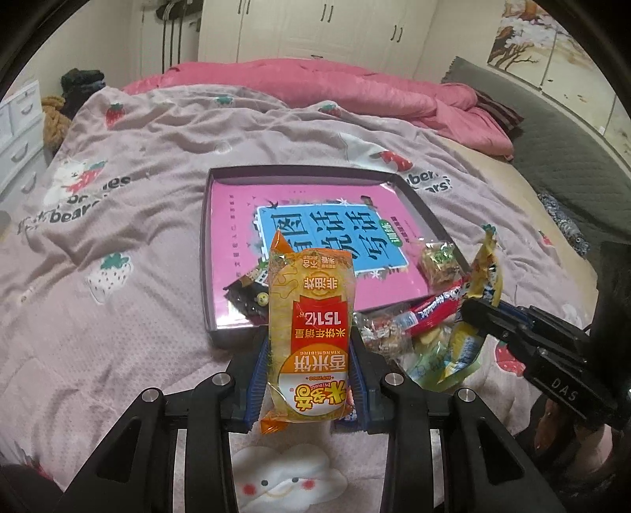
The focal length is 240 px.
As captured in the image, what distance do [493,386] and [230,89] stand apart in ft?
2.428

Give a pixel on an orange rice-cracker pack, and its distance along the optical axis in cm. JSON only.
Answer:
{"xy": [310, 312], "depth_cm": 10.1}

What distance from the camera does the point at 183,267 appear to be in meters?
0.218

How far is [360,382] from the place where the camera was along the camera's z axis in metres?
0.079

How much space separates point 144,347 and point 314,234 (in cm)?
21.3

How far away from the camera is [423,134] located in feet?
1.850

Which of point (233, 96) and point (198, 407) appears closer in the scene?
point (198, 407)

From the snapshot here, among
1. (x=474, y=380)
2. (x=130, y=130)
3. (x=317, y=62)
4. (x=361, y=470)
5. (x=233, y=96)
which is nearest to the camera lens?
(x=361, y=470)

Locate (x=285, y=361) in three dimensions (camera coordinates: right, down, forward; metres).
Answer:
(-0.011, 0.039, 0.098)

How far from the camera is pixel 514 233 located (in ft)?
1.262

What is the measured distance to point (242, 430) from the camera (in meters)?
0.065

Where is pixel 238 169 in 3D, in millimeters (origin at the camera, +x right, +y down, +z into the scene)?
(-96, -135, 295)

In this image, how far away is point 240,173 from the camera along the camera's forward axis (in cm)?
30.0

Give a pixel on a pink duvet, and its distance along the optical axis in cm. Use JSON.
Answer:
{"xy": [335, 90], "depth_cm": 58.6}

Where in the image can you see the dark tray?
[207, 253]

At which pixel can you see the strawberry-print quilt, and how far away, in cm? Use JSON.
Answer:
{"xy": [119, 220], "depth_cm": 21.8}

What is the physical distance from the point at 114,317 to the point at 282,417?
0.594ft

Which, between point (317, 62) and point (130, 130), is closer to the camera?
point (130, 130)

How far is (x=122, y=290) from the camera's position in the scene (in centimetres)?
18.4

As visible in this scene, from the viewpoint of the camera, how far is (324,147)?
0.414m

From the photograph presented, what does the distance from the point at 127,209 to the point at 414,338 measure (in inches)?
13.87
